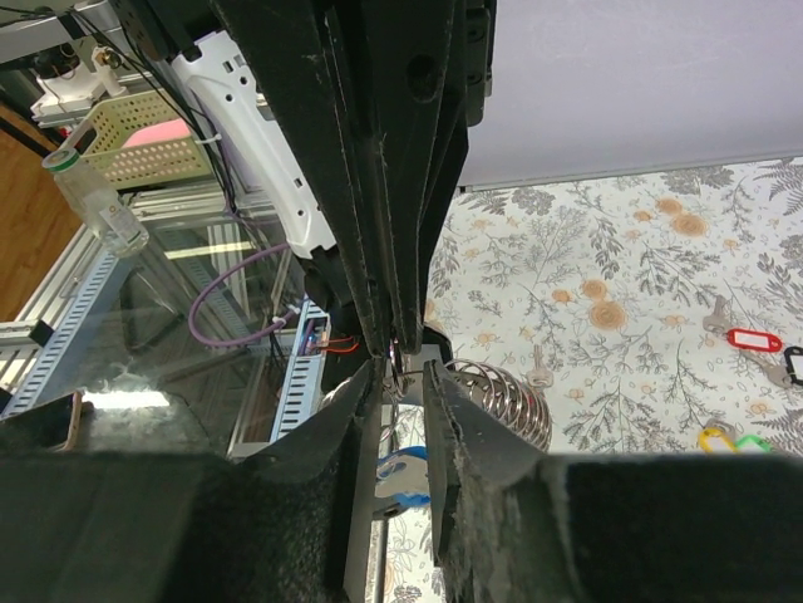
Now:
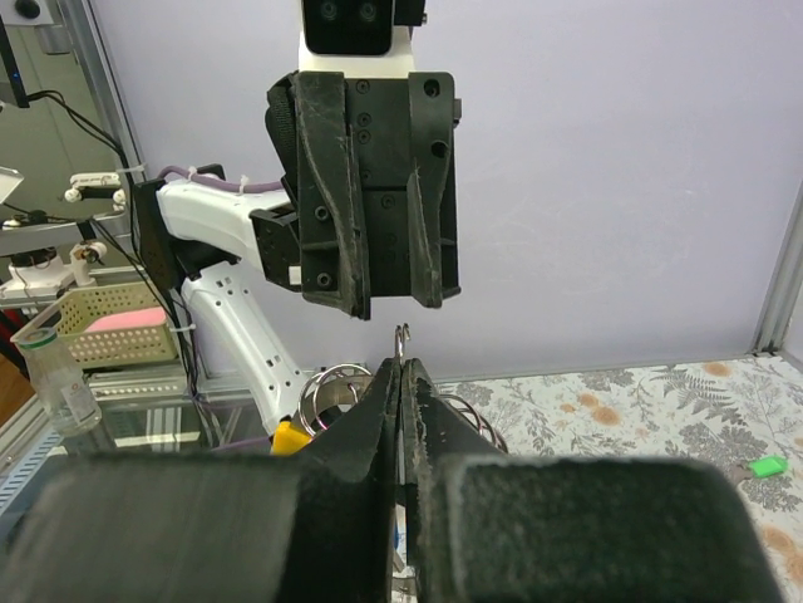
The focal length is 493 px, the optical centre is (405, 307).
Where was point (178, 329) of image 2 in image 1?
[204, 141]
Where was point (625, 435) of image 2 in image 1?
[709, 247]
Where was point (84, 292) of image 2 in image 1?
[113, 103]
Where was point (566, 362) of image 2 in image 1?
[649, 159]
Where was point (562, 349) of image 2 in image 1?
[646, 143]
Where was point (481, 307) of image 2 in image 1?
[546, 93]
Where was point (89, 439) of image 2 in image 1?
[142, 259]
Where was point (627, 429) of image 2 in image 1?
[714, 240]
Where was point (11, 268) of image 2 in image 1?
[40, 80]
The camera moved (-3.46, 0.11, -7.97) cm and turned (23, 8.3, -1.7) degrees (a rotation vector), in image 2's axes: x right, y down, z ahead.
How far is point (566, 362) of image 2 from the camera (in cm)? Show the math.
In image 1: (649, 159)
Lens distortion: small
Corrected for the turn = (649, 159) rotated by (-23, -8.3, 1.7) degrees = (560, 370)
Parallax in y = 370 - 362 = 8 px, too small to triangulate
Estimated depth ≈ 89.4 cm
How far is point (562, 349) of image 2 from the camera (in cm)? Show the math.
In image 1: (646, 143)
Lens distortion: small
Corrected for the turn = (646, 143) rotated by (-23, -8.3, 1.7) degrees = (555, 356)
Parallax in x = 555 - 562 = -7 px, too small to triangulate
Estimated depth ≈ 88.2 cm
